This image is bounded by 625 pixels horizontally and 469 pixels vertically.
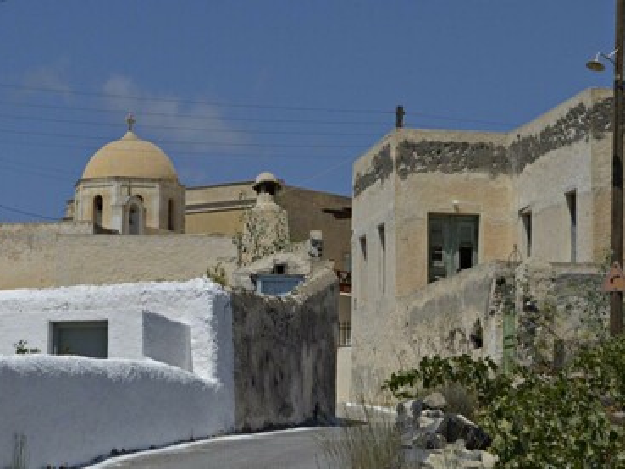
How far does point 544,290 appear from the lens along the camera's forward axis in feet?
90.8

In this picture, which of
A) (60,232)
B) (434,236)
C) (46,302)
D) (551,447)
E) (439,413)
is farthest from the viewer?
(60,232)

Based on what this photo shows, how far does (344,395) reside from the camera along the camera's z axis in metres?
40.6

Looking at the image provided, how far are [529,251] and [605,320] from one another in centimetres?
677

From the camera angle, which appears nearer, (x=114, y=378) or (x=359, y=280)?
(x=114, y=378)

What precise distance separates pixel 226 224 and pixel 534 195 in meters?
25.7

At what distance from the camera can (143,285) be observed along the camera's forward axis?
23.4 metres

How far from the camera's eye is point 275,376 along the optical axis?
84.5 ft

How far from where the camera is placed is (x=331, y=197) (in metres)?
58.2

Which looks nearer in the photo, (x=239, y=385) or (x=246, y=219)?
(x=239, y=385)

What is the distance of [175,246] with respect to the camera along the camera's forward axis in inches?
1649

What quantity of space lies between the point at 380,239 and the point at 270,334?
1154 centimetres

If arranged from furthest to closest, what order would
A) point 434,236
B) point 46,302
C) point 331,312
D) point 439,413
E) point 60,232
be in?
point 60,232 > point 434,236 > point 331,312 > point 46,302 > point 439,413

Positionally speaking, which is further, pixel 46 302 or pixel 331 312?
pixel 331 312

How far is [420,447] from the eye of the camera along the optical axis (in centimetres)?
1565

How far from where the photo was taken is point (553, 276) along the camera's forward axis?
27.7 metres

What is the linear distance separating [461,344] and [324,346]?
3.04 metres

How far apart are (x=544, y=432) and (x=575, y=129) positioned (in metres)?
18.3

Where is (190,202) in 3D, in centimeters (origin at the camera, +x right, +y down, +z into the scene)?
(-467, -123, 5986)

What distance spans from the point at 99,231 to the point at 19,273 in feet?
16.4

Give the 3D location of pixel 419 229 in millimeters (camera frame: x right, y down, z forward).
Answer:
(2382, -113, 34884)

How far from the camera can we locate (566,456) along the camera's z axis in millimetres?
12609

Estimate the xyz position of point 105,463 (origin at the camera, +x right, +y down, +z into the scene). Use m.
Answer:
(-2.29, 2.53, 17.27)
